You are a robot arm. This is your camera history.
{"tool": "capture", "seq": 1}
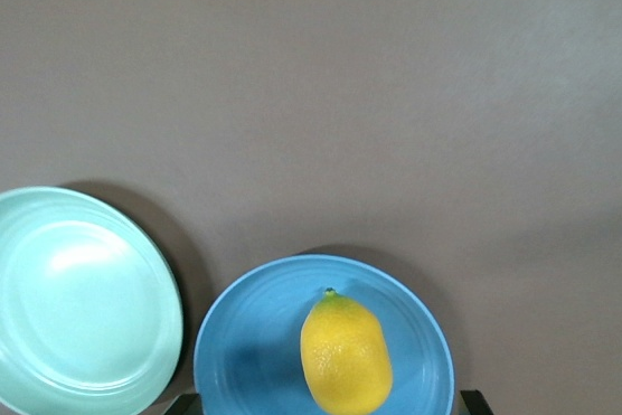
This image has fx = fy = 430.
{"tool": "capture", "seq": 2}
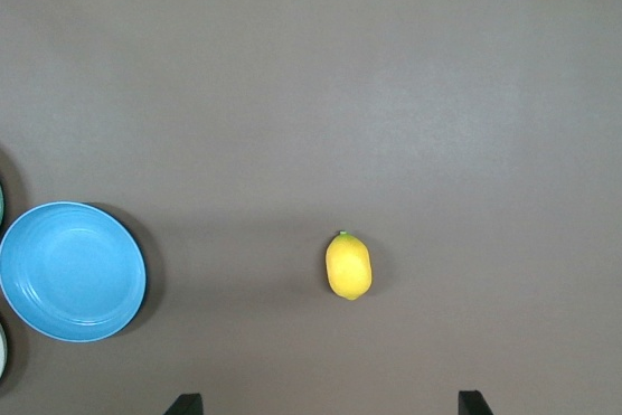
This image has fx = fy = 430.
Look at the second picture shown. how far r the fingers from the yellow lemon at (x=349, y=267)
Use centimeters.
39 cm

